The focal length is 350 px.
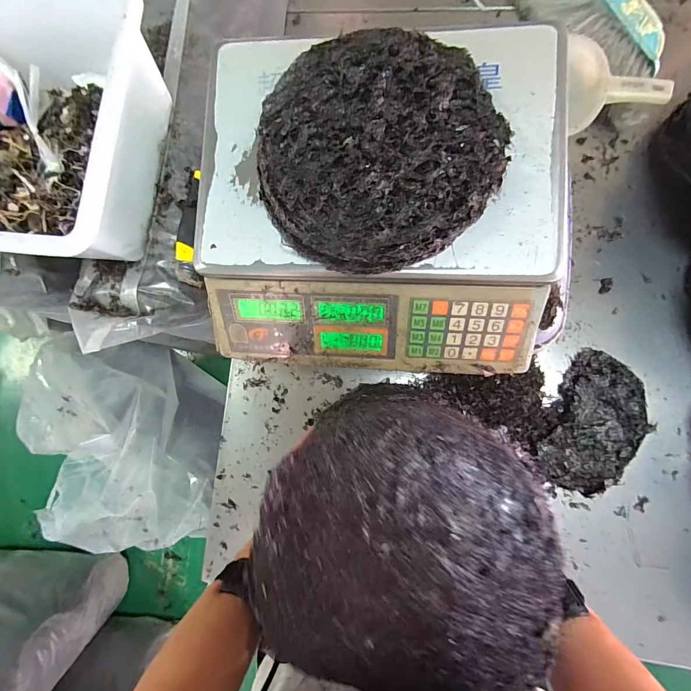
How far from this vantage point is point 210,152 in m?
0.340

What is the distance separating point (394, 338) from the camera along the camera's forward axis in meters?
0.361

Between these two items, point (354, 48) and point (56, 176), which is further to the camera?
point (56, 176)

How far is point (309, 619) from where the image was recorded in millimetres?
237

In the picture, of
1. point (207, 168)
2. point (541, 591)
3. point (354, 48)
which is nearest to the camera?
point (541, 591)

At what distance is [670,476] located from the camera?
19.91 inches

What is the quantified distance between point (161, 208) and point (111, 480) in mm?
480

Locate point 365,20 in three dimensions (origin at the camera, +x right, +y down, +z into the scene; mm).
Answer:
(37, -590, 645)

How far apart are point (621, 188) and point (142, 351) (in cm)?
105.2

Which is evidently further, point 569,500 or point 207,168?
point 569,500

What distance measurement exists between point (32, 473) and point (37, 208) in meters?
1.371

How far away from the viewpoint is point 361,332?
0.364 meters

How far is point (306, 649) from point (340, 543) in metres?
0.075

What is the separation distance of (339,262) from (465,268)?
4.22 inches

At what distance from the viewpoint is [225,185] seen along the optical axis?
0.333m

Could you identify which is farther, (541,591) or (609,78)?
(609,78)

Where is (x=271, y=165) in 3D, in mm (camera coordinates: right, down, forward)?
(-63, -153, 302)

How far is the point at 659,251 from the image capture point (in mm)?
536

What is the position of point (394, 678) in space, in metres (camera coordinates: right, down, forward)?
(0.033, 0.221, 0.236)

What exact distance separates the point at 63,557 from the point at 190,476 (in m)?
0.807

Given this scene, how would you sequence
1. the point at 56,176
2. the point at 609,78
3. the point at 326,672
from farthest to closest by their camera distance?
the point at 609,78 > the point at 56,176 > the point at 326,672

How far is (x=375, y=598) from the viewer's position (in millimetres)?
233

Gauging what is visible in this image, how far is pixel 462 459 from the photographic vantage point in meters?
0.238
